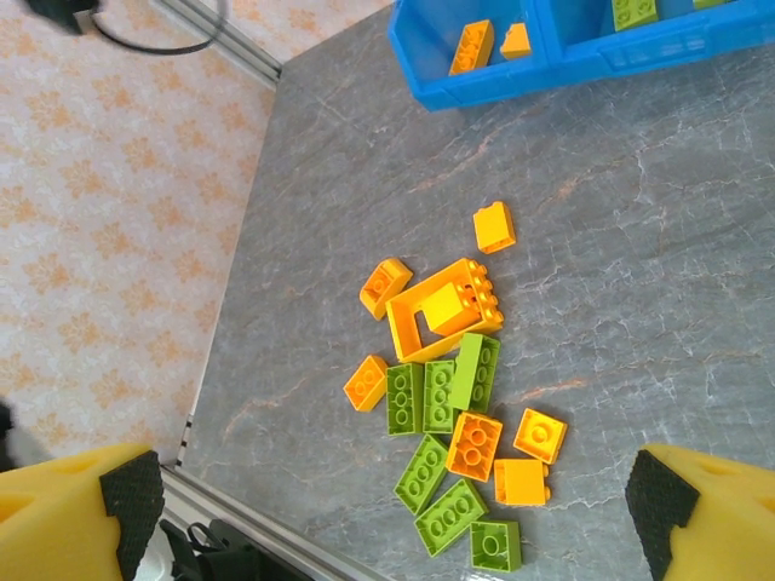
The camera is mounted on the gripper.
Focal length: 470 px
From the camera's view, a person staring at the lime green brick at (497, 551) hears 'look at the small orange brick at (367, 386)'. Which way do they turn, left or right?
left
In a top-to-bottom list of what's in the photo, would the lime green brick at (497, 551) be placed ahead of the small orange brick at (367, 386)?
no
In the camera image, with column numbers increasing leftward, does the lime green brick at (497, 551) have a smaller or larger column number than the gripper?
smaller
